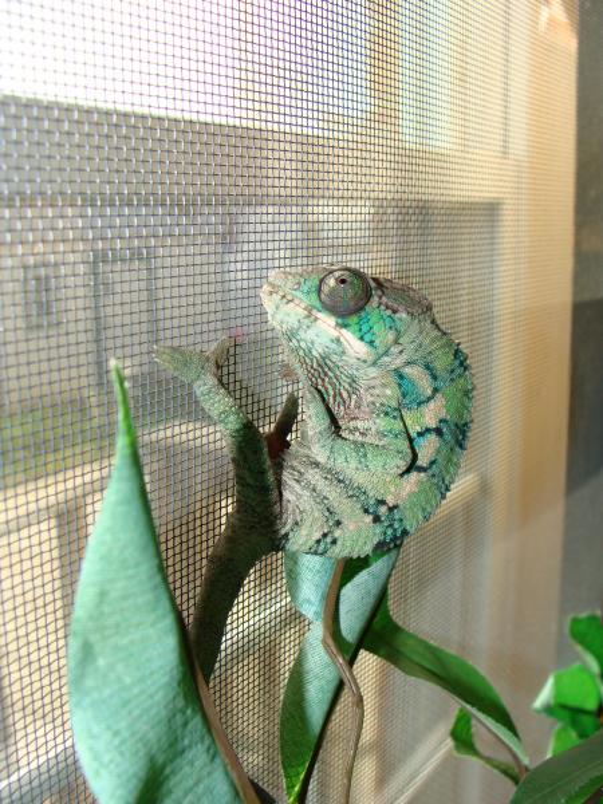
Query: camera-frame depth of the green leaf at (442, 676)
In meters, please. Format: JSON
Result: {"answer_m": 0.231}
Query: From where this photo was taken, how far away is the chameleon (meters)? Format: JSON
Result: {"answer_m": 0.206}
